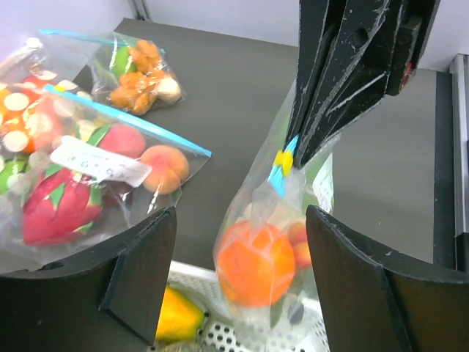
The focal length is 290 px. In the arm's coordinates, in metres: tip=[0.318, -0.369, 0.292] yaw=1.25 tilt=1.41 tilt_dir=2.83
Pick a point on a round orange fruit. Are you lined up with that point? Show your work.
Round orange fruit: at (256, 265)
Going straight down, the gripper lands at: (250, 264)
Error right in the picture ≈ 0.005 m
Error up in the picture ≈ 0.000 m
Picture right, in the arm's axes = (cos(yaw), sin(yaw)) = (cos(1.25), sin(1.25)) = (0.315, 0.949)
Picture up, in the arm's axes = (-sin(yaw), cos(yaw)) = (-0.949, 0.315)
Move = error right × picture right + error up × picture up = 0.005 × (0.315, 0.949) + 0.000 × (-0.949, 0.315) = (0.002, 0.005) m
Goal = tip + move = (0.318, -0.369) + (0.002, 0.005) = (0.320, -0.364) m
Length of the move = √(0.002² + 0.005²) = 0.005 m
Lined up (within 0.02 m)? 0.005 < 0.02, so yes
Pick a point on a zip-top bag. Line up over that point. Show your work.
Zip-top bag: at (275, 243)
Going straight down, the gripper lands at: (250, 264)
Error right in the picture ≈ 0.021 m
Error up in the picture ≈ 0.015 m
Picture right, in the arm's axes = (cos(yaw), sin(yaw)) = (cos(1.25), sin(1.25)) = (0.315, 0.949)
Picture up, in the arm's axes = (-sin(yaw), cos(yaw)) = (-0.949, 0.315)
Move = error right × picture right + error up × picture up = 0.021 × (0.315, 0.949) + 0.015 × (-0.949, 0.315) = (-0.008, 0.025) m
Goal = tip + move = (0.318, -0.369) + (-0.008, 0.025) = (0.310, -0.344) m
Length of the move = √((-0.008)² + 0.025²) = 0.026 m
Lined up to begin with (within 0.02 m)? 0.026 ≥ 0.02, so no
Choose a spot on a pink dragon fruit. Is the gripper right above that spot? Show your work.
Pink dragon fruit: at (62, 202)
Going straight down, the gripper lands at: (250, 264)
Error right in the picture ≈ -0.243 m
Error up in the picture ≈ 0.098 m
Picture right, in the arm's axes = (cos(yaw), sin(yaw)) = (cos(1.25), sin(1.25)) = (0.315, 0.949)
Picture up, in the arm's axes = (-sin(yaw), cos(yaw)) = (-0.949, 0.315)
Move = error right × picture right + error up × picture up = -0.243 × (0.315, 0.949) + 0.098 × (-0.949, 0.315) = (-0.170, -0.200) m
Goal = tip + move = (0.318, -0.369) + (-0.170, -0.200) = (0.148, -0.569) m
Length of the move = √((-0.170)² + (-0.200)²) = 0.262 m
Lined up (within 0.02 m)? 0.262 ≥ 0.02, so no
